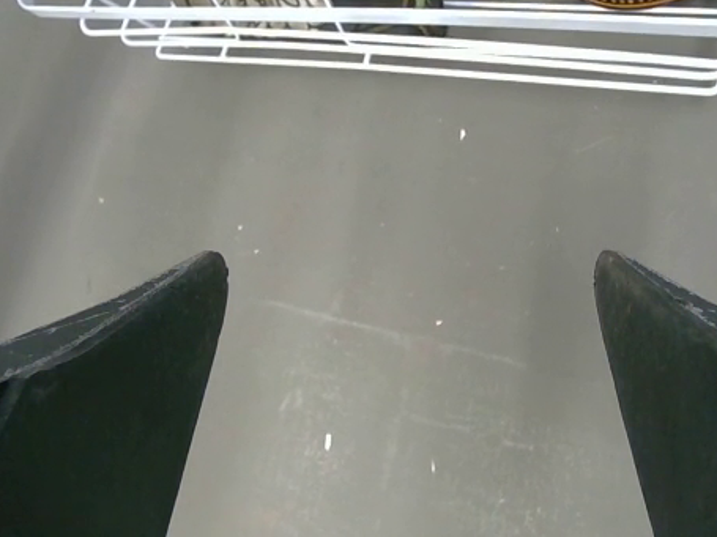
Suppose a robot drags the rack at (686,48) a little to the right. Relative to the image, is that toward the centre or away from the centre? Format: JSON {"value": "away from the centre"}
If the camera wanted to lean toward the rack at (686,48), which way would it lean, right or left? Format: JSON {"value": "right"}
